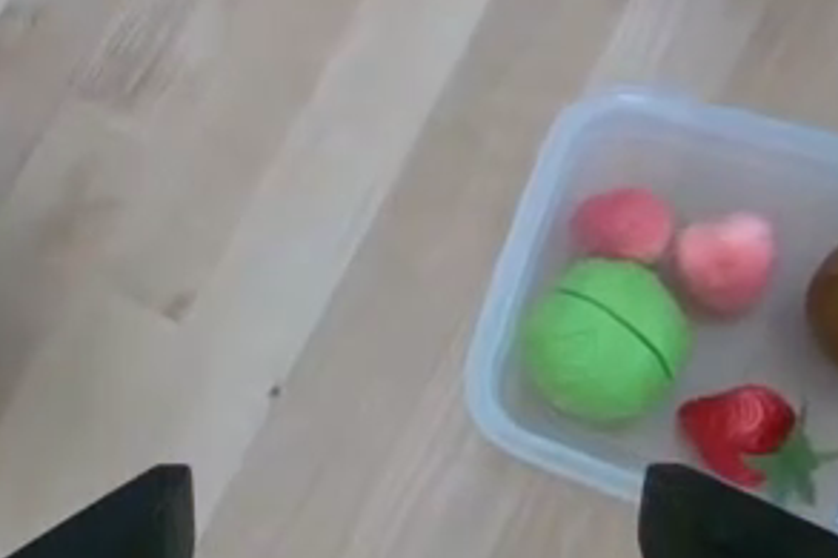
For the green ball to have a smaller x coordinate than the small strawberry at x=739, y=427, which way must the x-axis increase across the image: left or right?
right

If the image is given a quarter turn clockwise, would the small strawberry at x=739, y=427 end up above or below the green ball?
below

